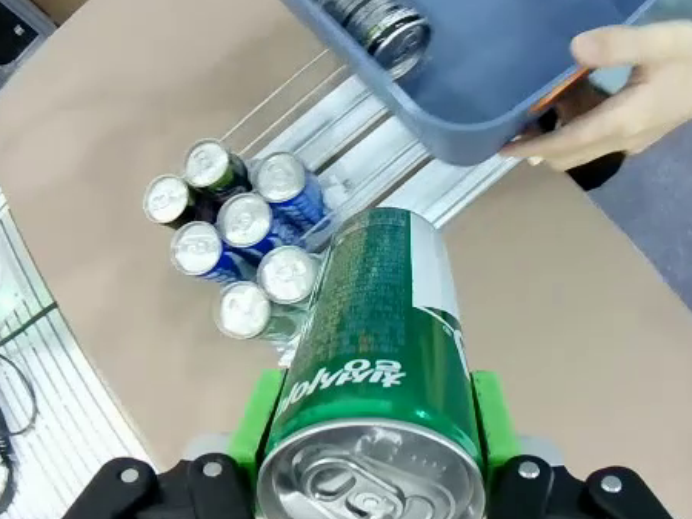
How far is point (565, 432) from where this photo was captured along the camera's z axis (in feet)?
1.82

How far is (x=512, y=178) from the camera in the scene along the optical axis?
609 mm

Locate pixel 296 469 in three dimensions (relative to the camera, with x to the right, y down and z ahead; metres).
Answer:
(-0.010, 0.042, 0.106)

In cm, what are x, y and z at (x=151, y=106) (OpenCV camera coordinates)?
(-27.1, -21.0, 71.7)

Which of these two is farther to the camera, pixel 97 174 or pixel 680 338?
pixel 97 174

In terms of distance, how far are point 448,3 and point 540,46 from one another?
7.6 cm

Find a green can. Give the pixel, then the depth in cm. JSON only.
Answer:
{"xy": [375, 373], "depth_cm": 11.2}

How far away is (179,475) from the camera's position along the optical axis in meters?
0.11

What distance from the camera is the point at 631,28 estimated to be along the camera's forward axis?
25.5cm

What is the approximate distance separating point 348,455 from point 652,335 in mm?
568

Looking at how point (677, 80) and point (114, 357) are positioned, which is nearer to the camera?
point (677, 80)

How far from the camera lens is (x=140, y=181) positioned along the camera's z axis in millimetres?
701

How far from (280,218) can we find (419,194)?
0.17 m

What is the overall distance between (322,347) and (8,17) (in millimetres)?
2149

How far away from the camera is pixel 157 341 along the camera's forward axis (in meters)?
0.66

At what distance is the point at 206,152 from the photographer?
0.55 metres

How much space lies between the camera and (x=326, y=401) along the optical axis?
106mm

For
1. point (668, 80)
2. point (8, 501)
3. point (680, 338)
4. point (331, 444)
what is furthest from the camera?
point (8, 501)
